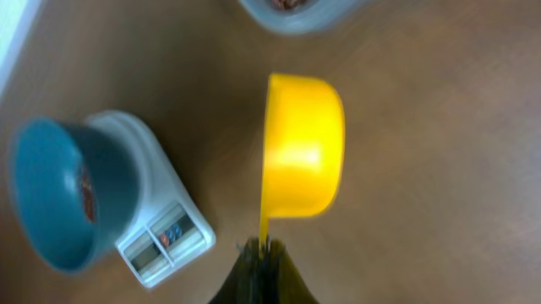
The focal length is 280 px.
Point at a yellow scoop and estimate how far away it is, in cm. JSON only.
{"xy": [303, 152], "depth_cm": 10.2}
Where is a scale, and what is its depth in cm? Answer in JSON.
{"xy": [167, 236], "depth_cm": 33.3}
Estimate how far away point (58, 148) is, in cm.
34.1
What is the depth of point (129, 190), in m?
0.290
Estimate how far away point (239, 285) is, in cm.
6.2
